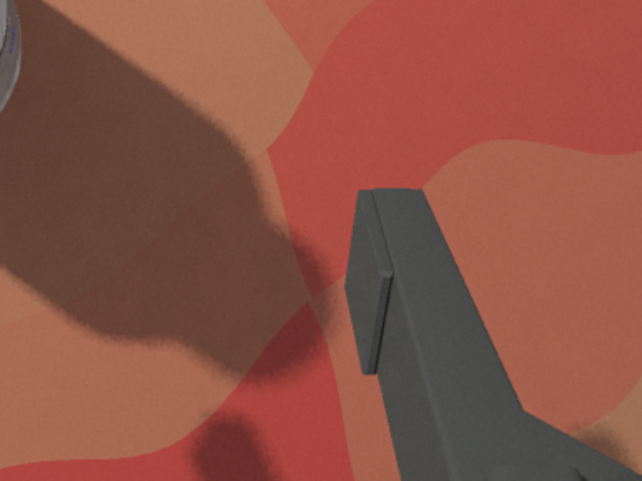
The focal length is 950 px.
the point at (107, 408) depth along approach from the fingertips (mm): 57
